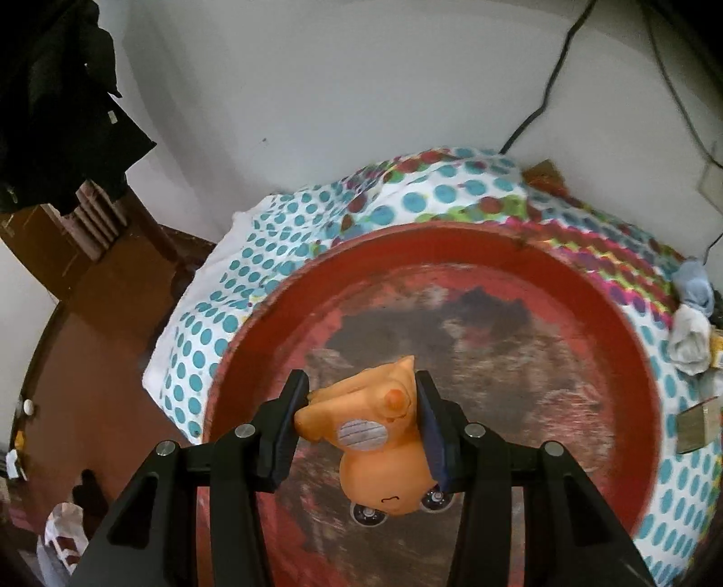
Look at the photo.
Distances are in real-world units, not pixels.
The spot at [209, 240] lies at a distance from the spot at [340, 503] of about 1.207 metres.
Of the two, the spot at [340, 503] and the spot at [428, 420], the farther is the spot at [340, 503].
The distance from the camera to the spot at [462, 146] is 0.315 metres.
